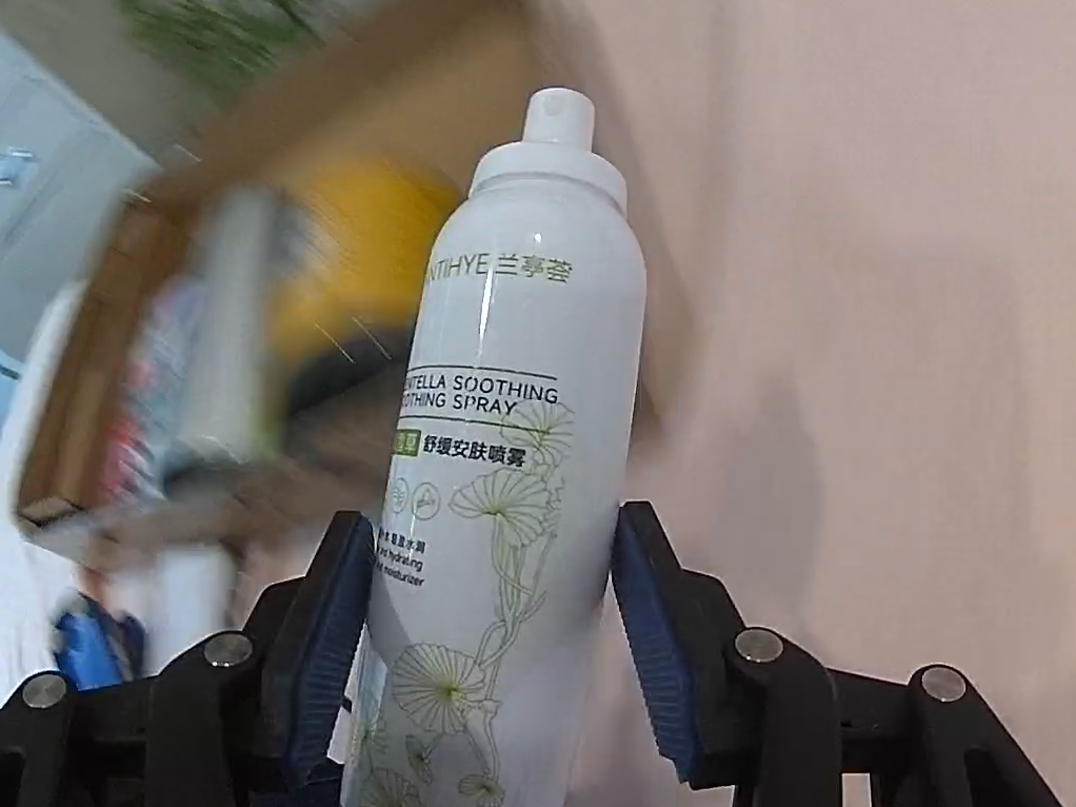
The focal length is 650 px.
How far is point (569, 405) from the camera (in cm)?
10.5
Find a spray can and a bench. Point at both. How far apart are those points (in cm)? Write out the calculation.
Spray can: at (502, 518), depth: about 10.0 cm
Bench: at (965, 255), depth: about 22.1 cm
Gap in the image plane: about 21.6 cm
Depth gap = 22.1 - 10.0 = 12.1 cm
Total distance = sqrt(gap in the image plane^2 + depth gap^2) = sqrt(21.6^2 + 12.1^2) = 24.8 cm
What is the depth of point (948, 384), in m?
0.205
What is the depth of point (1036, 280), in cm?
19.6
